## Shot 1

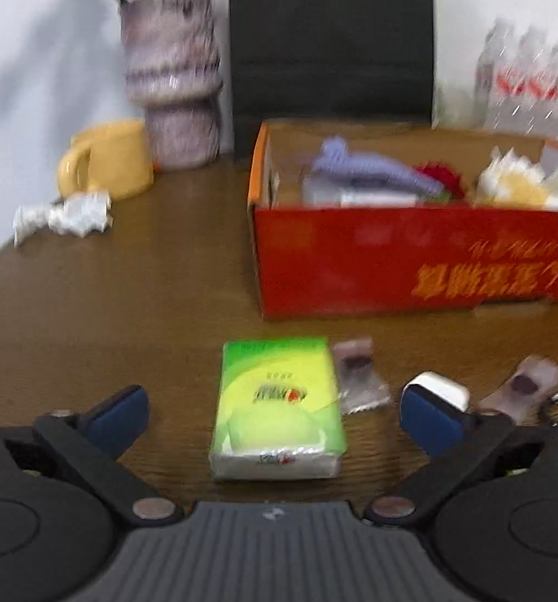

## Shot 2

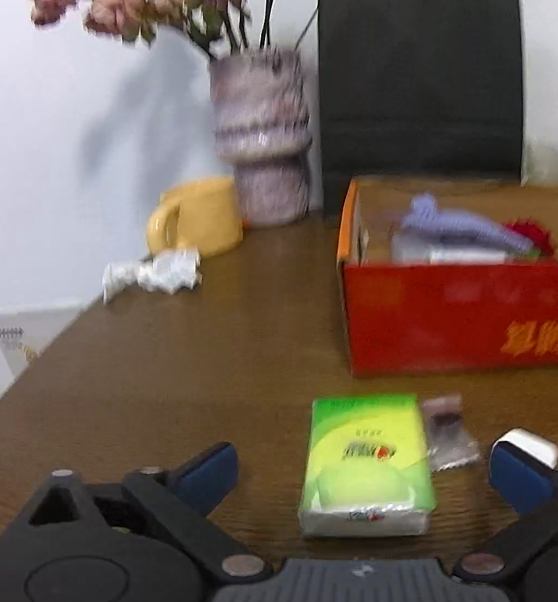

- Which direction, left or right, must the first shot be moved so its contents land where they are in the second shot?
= right
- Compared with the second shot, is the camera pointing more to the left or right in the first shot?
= right
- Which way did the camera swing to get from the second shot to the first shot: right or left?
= right
